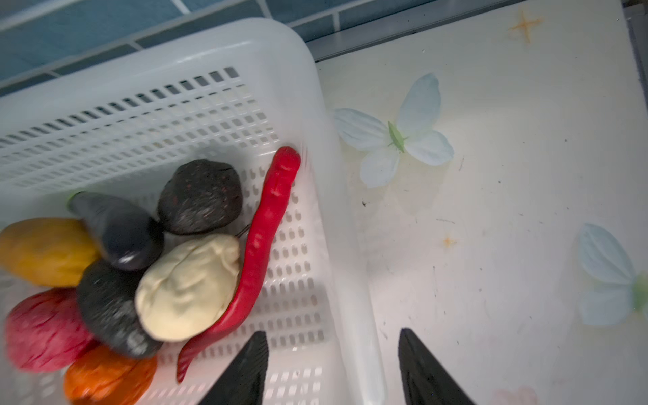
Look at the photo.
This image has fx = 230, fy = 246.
A person stands in front of the camera, facing it. Which of their hands, right or left, is farther from the white perforated plastic basket at (219, 95)?
Left.
On which side should I place a label so it stays clear of the white perforated plastic basket at (219, 95), right or left?
Right.
